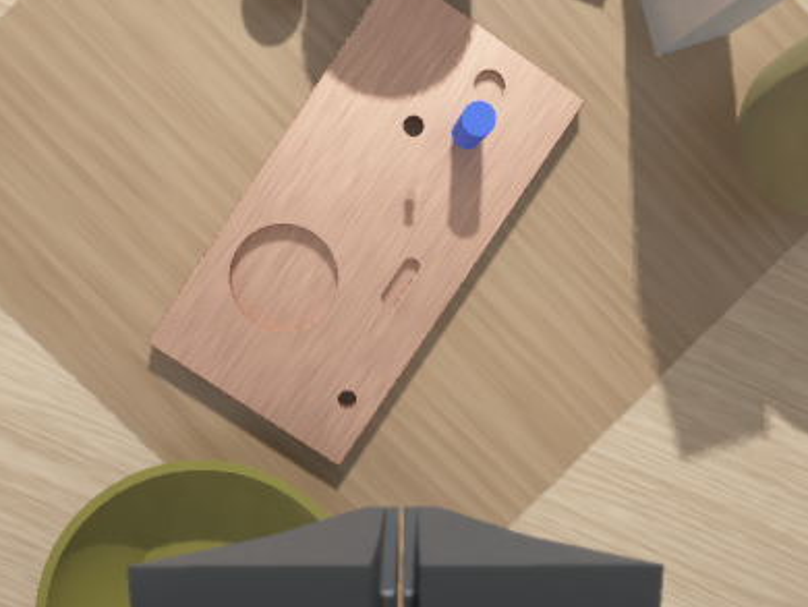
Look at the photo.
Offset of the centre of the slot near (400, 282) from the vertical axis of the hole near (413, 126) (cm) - 7.6 cm
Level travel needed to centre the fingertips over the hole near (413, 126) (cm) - 11.7 cm
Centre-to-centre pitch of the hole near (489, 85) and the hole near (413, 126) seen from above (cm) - 4.2 cm
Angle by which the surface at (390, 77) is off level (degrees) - 0 degrees
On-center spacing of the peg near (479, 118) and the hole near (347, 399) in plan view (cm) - 14.4 cm
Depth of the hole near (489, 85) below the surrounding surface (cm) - 0.5 cm
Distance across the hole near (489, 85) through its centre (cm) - 1.6 cm
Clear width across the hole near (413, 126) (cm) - 1.0 cm
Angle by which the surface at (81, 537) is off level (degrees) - 58 degrees
